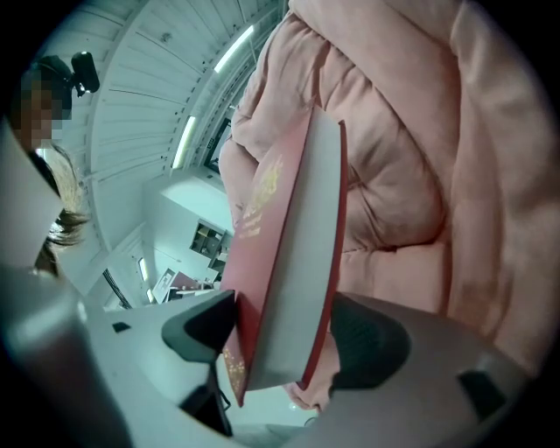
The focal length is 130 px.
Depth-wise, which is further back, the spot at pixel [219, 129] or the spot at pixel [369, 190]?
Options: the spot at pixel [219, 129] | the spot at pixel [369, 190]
the spot at pixel [219, 129]
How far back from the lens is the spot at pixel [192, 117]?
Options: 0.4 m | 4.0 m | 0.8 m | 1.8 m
1.8 m
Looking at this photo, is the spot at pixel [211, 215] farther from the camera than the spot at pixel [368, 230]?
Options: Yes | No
Yes
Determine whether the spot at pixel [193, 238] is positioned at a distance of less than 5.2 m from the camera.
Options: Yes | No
Yes
